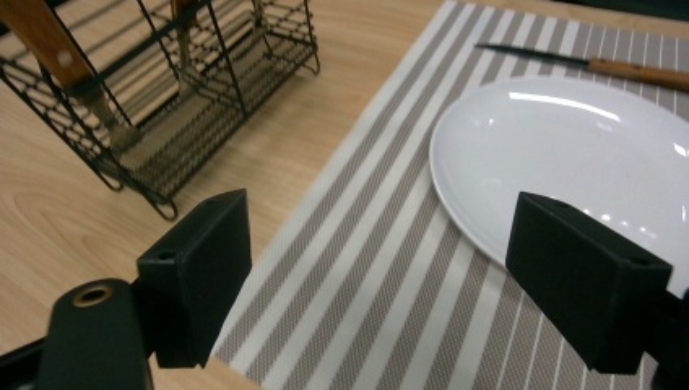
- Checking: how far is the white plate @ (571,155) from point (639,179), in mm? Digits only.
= 47
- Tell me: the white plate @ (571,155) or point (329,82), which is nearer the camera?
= white plate @ (571,155)
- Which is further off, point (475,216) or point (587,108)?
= point (587,108)
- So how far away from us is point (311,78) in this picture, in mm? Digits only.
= 355
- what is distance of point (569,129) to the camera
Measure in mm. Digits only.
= 286
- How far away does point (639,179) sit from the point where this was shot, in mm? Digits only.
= 254
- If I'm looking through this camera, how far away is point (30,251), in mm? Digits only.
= 257
